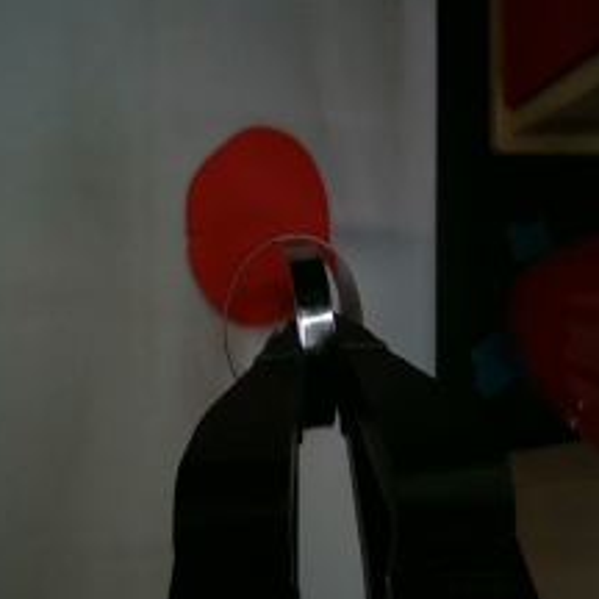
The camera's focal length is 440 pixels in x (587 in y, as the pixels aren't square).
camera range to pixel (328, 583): 26.1 centimeters
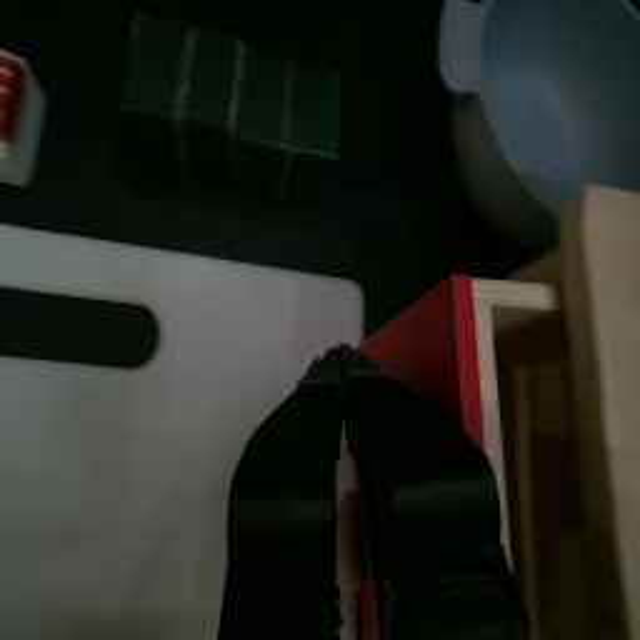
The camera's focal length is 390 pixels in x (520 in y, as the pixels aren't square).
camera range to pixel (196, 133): 17.0 centimeters
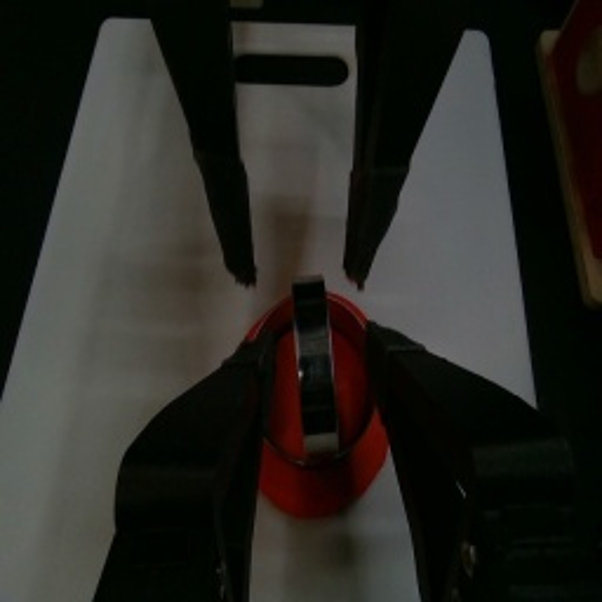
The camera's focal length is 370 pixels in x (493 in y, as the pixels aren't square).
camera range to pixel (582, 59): 20.4 centimeters
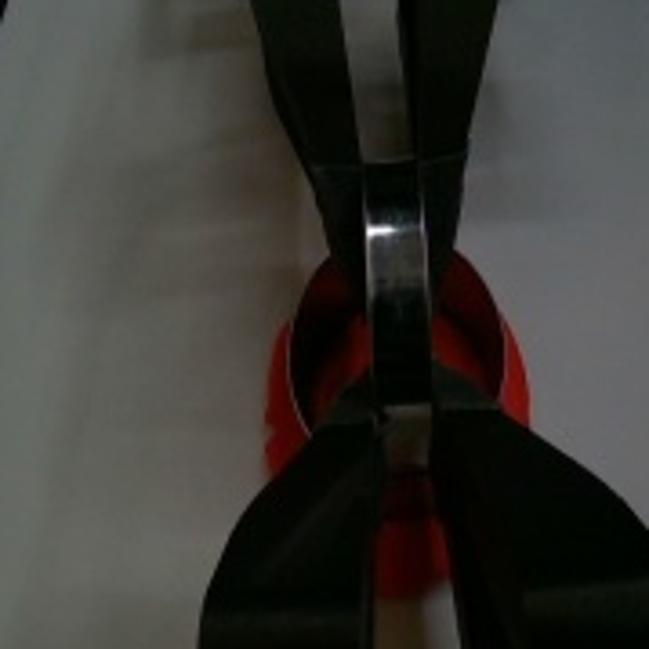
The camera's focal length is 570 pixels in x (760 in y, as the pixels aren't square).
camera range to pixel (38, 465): 16.9 centimeters
